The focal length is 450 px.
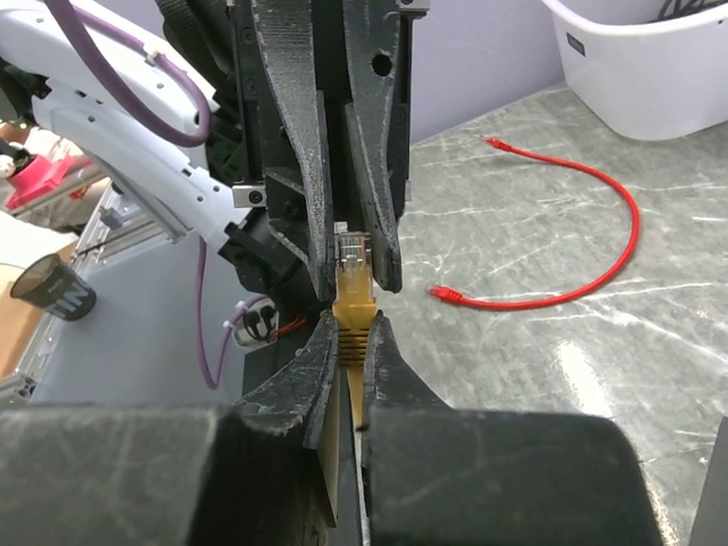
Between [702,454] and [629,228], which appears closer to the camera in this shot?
[702,454]

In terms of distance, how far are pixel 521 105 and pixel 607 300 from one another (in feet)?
1.180

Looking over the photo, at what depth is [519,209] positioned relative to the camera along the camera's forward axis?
0.517 metres

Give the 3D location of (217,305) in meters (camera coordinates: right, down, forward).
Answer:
(-0.214, 0.048, 0.619)

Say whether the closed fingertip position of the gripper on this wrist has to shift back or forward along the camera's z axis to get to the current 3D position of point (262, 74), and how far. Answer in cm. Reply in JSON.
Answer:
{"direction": "forward", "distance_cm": 2.3}

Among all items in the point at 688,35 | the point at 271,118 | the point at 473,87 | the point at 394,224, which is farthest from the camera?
the point at 473,87

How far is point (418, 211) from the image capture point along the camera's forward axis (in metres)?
0.583

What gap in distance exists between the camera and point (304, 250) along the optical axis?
164mm

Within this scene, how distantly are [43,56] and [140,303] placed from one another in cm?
45.7

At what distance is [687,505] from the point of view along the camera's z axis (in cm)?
29.0

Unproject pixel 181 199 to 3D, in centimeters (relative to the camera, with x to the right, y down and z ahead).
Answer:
(-17.8, -6.6, 41.7)

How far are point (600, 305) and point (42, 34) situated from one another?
48.3 cm

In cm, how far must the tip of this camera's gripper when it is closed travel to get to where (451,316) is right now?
32.2

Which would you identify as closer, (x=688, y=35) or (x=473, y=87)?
(x=688, y=35)

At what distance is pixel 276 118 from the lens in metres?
0.176

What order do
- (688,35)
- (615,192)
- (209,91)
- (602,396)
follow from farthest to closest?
(615,192)
(688,35)
(602,396)
(209,91)

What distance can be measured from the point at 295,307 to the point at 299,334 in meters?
0.032

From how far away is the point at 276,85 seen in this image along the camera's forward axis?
14.7cm

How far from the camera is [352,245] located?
13.0 centimetres

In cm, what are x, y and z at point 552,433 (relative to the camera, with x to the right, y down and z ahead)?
(1.3, 1.2, 3.2)

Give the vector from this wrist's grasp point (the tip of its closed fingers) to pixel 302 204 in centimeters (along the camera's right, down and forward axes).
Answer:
(-2.4, -4.6, 3.6)

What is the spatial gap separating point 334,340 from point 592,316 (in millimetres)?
351

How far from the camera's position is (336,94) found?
0.518ft

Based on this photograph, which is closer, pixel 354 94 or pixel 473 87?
pixel 354 94

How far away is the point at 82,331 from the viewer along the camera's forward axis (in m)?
0.718

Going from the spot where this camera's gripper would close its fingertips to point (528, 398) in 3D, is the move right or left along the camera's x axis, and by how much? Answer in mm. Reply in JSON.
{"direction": "right", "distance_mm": 136}

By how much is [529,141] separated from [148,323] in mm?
597
